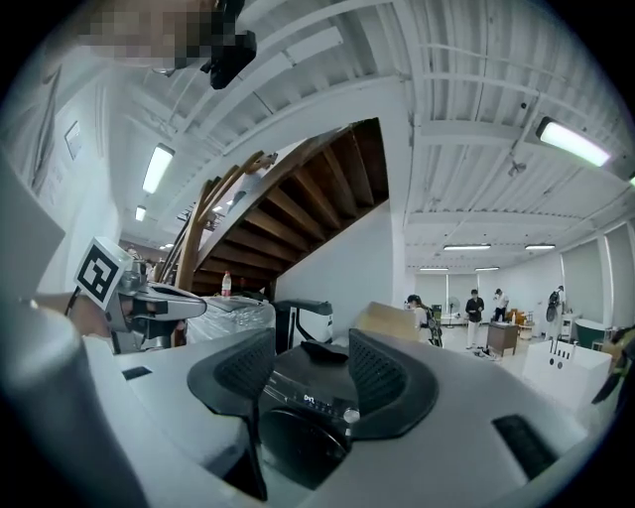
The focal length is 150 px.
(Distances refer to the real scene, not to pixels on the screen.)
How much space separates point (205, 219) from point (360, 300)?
2050mm

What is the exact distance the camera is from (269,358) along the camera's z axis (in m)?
0.091

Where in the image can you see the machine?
(299, 442)

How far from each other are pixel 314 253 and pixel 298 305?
2.763 ft

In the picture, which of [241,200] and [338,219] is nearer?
[241,200]

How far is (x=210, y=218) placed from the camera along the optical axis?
145.8 cm

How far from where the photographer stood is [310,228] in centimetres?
168.0

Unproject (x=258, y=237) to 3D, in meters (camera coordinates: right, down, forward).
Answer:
(-0.634, -0.183, 1.568)

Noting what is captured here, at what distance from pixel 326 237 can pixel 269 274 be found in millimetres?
1056

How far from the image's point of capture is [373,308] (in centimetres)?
167.0

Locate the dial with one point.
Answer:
[349,416]

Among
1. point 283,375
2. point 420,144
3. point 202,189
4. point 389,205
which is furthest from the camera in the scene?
point 389,205

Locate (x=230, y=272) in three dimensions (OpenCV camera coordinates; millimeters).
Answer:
(-1056, 221, 1690)

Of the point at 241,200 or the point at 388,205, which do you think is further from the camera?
the point at 388,205

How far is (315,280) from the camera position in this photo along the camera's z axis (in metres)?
2.095

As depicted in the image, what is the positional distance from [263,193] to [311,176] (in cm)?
47.4

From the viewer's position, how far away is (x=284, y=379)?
0.534 meters

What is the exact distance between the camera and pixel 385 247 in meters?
1.836

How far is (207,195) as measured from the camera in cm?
142.0
